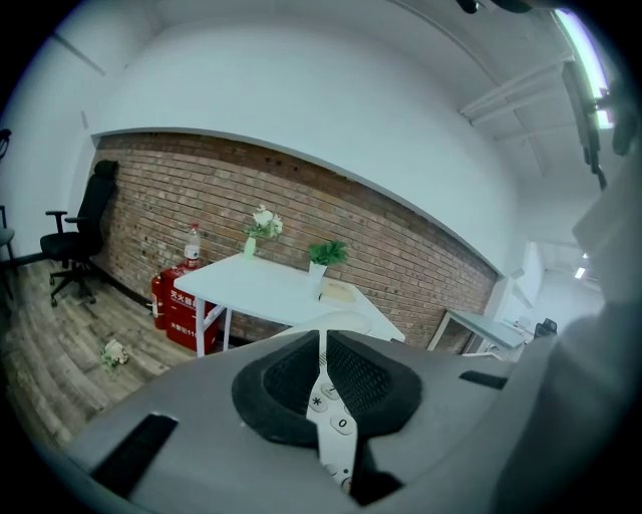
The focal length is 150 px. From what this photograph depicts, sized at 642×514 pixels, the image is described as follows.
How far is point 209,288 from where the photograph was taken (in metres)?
0.39

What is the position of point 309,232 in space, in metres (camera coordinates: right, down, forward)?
(-0.083, -0.156, 0.980)

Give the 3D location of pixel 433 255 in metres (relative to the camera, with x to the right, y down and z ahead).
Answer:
(1.008, -0.006, 1.188)

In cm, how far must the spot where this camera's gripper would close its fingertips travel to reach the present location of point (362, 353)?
3.9

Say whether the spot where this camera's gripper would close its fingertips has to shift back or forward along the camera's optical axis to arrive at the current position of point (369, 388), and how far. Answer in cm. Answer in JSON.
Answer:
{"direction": "back", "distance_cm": 4.9}

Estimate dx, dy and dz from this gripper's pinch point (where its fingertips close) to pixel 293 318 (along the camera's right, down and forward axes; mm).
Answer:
(-91, 129, 307)

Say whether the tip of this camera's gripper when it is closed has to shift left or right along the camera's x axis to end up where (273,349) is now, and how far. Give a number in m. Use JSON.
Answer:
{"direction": "left", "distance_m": 0.036}

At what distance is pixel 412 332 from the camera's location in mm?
1284

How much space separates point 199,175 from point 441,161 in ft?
6.00

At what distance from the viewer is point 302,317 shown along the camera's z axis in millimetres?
438

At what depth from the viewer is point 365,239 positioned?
1052 millimetres

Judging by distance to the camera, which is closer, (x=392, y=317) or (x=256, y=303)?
(x=256, y=303)

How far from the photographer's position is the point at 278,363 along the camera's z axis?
0.06 metres

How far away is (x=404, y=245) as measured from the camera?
1.12 metres

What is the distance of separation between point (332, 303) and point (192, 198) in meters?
1.12

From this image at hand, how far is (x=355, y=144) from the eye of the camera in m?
0.80

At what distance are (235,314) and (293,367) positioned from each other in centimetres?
112.6

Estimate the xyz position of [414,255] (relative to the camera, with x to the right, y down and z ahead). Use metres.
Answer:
(0.771, -0.006, 1.147)

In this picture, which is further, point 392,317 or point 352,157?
point 392,317

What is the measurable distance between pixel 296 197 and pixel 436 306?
165.8 cm

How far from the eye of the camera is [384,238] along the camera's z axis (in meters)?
1.08

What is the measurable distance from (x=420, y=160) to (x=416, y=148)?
97mm

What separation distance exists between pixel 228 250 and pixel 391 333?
1.02 m

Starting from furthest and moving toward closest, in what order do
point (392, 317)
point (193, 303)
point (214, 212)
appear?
1. point (392, 317)
2. point (214, 212)
3. point (193, 303)

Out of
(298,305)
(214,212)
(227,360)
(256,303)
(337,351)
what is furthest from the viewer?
(214,212)

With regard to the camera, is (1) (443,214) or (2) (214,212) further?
(1) (443,214)

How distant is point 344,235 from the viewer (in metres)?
1.02
